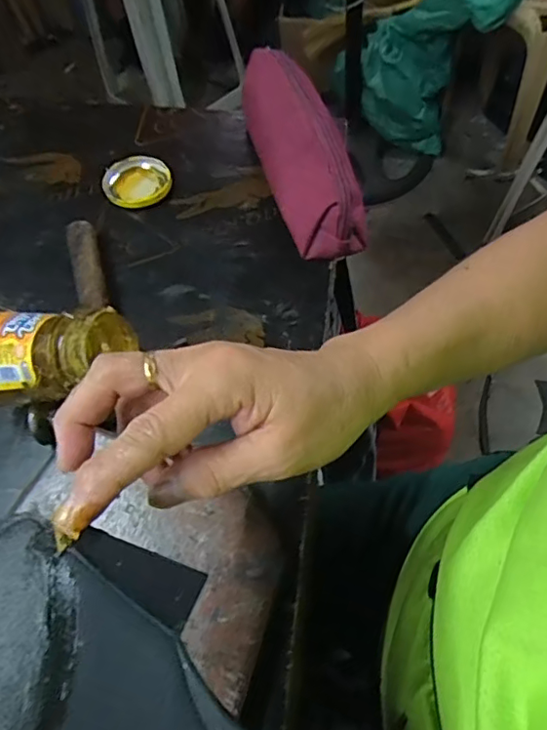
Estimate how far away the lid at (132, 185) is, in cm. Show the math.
Endpoints: (101, 183), (172, 183)
Physical size ≈ 6.6 cm
Size in the image = 172 − 101 = 71 px
Focal length ≈ 550 px
Distance = focal length × physical size ÷ size in the image = 550 × 6.6 ÷ 71 = 51.1 cm
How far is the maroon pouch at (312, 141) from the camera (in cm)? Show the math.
Endpoints: (261, 48), (342, 257)
Physical size ≈ 19.8 cm
Size in the image = √((342 − 261)² + (257 − 48)²) = 224 px
Distance = focal length × physical size ÷ size in the image = 550 × 19.8 ÷ 224 = 48.6 cm
